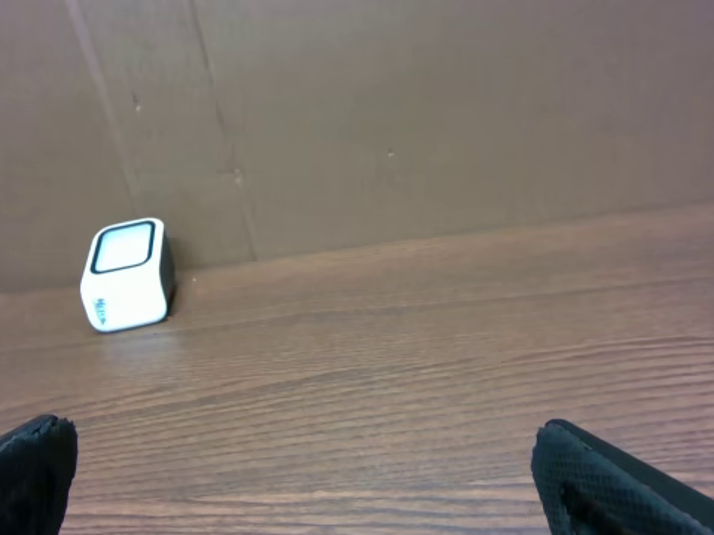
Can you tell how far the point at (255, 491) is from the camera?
Approx. 30.5 centimeters
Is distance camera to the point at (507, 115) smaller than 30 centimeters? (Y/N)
N
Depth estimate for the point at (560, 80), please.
Approx. 55.6 centimeters
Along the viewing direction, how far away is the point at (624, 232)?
Approx. 56.7 centimeters
